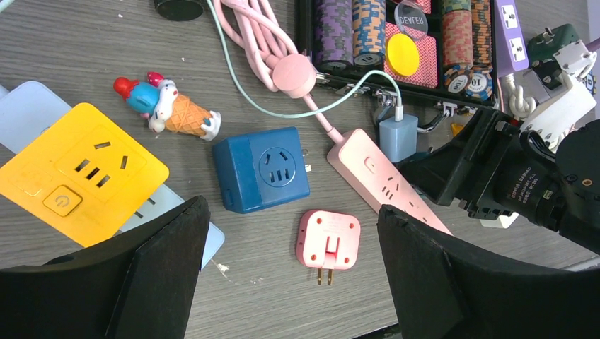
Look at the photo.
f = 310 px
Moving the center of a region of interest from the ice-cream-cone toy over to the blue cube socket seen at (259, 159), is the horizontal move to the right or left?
Right.
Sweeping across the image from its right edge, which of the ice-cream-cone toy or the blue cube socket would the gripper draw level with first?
The blue cube socket.
